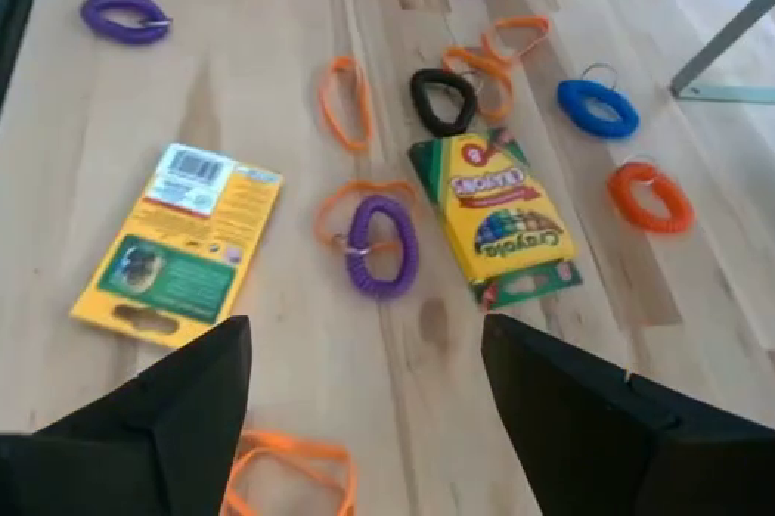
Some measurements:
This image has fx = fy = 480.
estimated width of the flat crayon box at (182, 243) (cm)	7
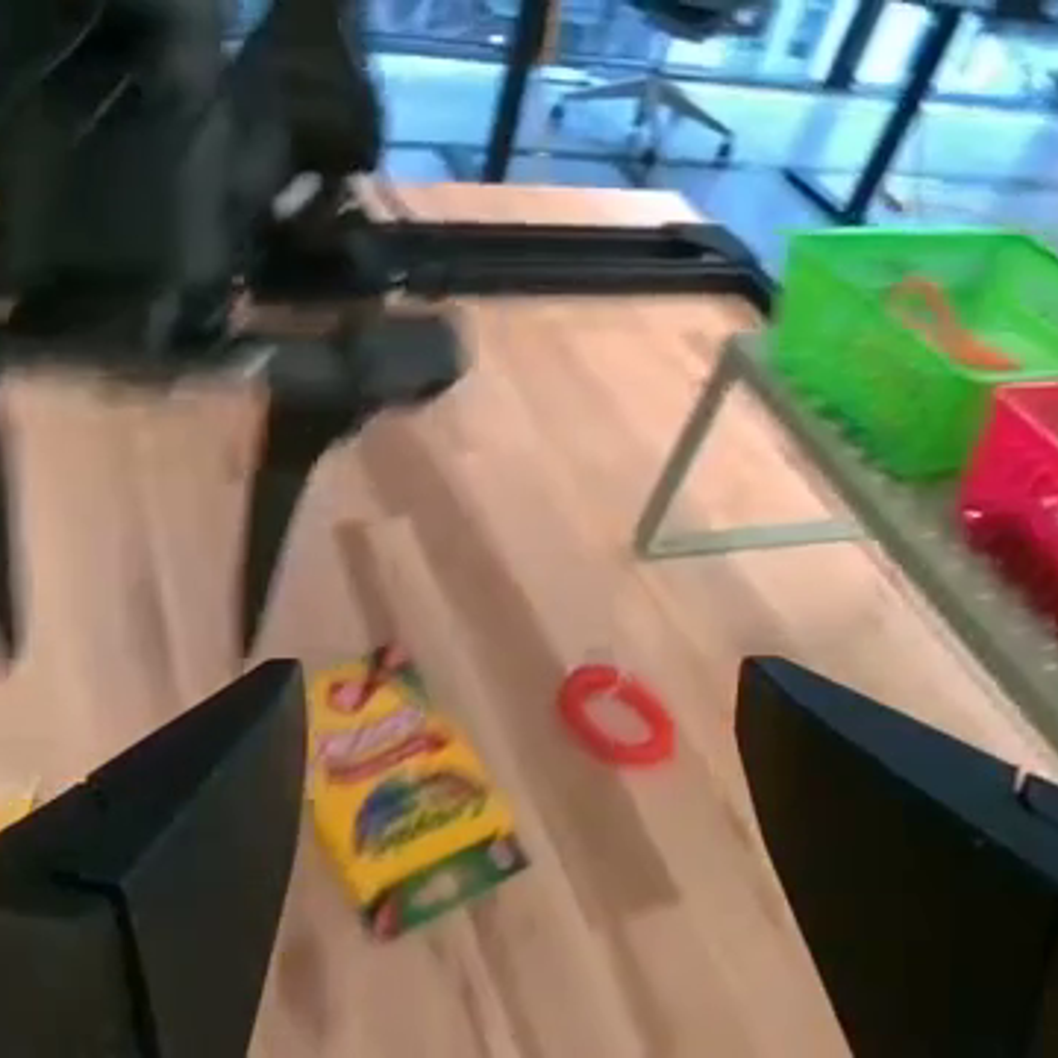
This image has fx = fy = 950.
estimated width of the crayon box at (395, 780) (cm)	7
